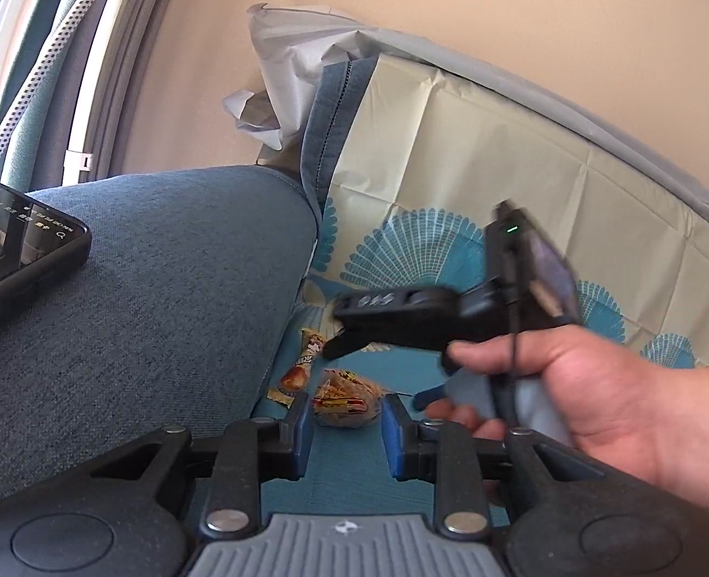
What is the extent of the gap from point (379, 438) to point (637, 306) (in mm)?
611

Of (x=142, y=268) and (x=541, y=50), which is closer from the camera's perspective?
(x=142, y=268)

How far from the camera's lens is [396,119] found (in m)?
0.576

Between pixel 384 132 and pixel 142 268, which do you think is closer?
pixel 142 268

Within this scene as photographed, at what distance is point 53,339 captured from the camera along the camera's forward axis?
0.092 meters

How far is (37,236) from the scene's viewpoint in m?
0.105

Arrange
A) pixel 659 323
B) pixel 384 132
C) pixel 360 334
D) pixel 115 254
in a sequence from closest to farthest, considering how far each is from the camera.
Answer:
pixel 115 254, pixel 360 334, pixel 384 132, pixel 659 323

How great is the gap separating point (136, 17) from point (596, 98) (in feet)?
3.178

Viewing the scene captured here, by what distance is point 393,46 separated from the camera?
22.48 inches

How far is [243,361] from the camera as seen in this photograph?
0.637 ft

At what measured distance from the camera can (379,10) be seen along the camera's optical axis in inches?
26.40

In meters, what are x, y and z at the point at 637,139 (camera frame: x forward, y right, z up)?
(0.707, 0.639, 0.344)

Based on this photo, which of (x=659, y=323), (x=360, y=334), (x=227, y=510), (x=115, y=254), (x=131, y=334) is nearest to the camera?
(x=227, y=510)

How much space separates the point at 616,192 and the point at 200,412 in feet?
2.489

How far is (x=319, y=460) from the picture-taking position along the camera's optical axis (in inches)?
12.15

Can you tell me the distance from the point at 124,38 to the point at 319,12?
37.4 cm

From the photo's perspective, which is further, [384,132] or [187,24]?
[187,24]

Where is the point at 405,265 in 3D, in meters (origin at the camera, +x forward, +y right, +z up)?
(0.595, 0.076, 0.033)

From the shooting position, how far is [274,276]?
0.284 metres

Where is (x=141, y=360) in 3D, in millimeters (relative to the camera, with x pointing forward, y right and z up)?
(118, -70, -23)

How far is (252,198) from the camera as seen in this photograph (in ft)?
1.191

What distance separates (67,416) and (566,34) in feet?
3.276

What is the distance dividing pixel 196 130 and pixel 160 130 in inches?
3.38
